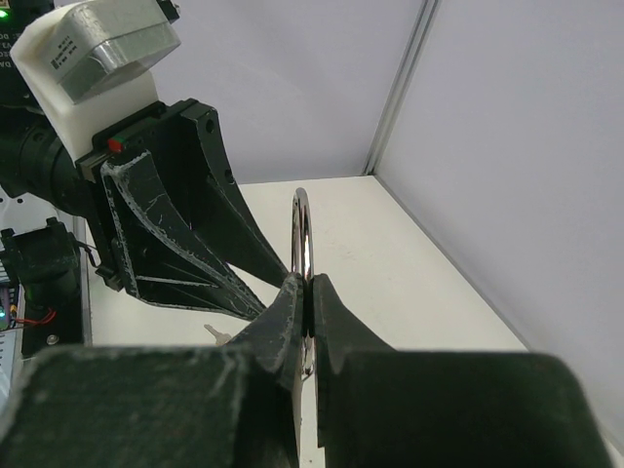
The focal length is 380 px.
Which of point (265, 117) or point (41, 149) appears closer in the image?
point (41, 149)

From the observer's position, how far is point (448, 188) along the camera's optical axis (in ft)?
2.83

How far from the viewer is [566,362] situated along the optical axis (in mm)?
671

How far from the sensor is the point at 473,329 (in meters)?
0.71

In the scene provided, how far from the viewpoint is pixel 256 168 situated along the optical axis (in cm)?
94.9

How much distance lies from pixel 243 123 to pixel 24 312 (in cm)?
54.4

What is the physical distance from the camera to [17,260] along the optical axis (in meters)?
0.46

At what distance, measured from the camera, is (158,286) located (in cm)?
23.0

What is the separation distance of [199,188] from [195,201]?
1.1 centimetres

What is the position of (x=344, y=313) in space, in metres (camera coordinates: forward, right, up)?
(0.102, 0.008, -0.021)

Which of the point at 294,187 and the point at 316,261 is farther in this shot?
the point at 294,187

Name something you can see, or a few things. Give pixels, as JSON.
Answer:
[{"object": "ring", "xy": [303, 226]}]

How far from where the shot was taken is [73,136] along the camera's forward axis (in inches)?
6.68

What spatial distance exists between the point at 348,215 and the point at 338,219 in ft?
0.11

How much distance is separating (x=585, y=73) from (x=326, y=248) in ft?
1.73

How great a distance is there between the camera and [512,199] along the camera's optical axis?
0.73 m

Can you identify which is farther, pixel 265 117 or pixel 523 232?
pixel 265 117

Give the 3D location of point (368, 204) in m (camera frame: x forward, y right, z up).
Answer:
(0.946, 0.136, 0.081)
